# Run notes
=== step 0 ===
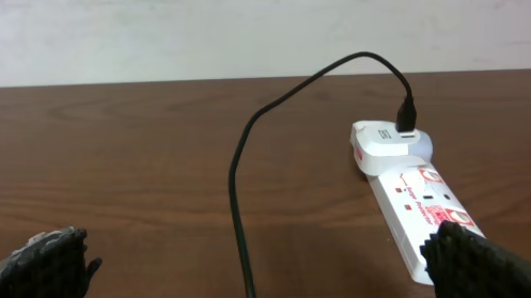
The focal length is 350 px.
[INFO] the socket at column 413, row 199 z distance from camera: 12 inches
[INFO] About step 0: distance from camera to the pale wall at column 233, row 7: 21 inches
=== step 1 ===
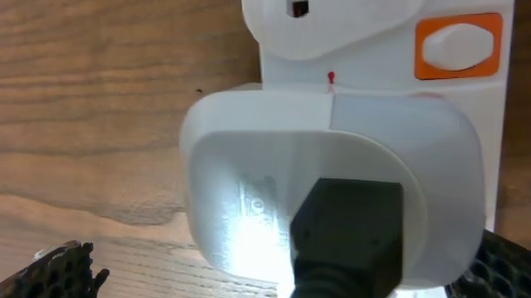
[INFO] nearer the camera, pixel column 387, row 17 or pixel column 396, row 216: pixel column 396, row 216
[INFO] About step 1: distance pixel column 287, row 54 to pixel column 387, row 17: 1 inch
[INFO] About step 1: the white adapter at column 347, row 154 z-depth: 3 inches
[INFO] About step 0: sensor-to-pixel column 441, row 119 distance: 18 inches
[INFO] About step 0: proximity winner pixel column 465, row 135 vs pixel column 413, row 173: pixel column 413, row 173
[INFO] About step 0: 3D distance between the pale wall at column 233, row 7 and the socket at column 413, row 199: 16 inches
